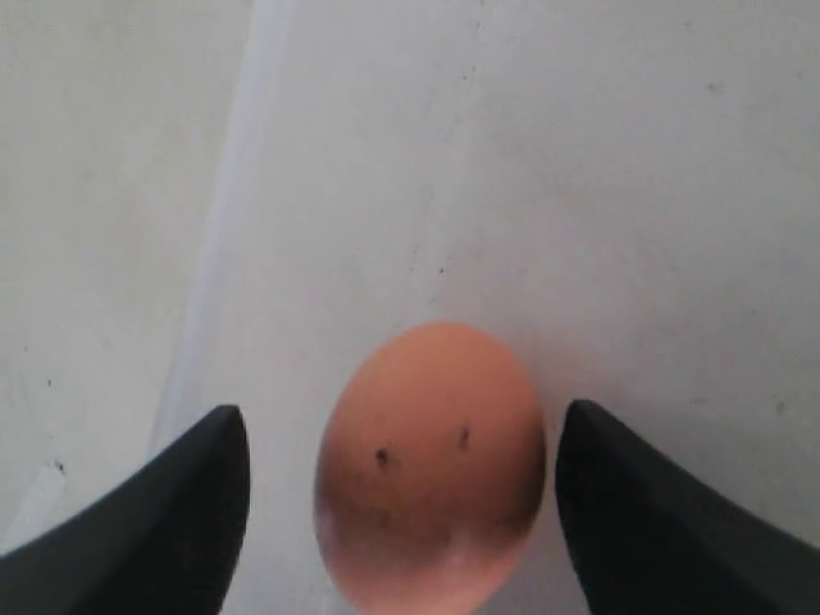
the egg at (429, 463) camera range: 3.8 in
